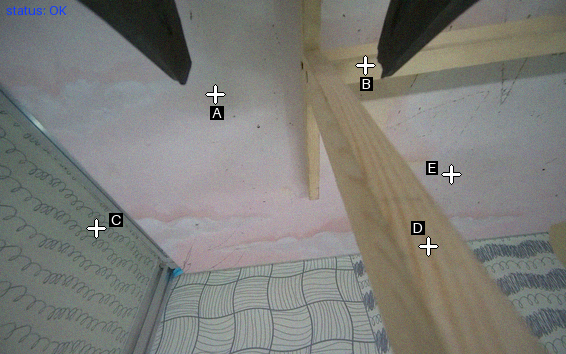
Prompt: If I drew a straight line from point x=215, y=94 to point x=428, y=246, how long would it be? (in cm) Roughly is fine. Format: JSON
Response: {"value_cm": 18}

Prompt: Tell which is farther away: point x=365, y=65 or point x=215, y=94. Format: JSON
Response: {"value": "point x=215, y=94"}

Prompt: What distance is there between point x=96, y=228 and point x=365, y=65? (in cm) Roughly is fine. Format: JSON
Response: {"value_cm": 41}

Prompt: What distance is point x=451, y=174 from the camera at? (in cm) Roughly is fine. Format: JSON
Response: {"value_cm": 26}

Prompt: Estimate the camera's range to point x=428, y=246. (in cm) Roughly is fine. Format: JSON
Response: {"value_cm": 4}

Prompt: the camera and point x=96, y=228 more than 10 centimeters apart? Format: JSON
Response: {"value": true}

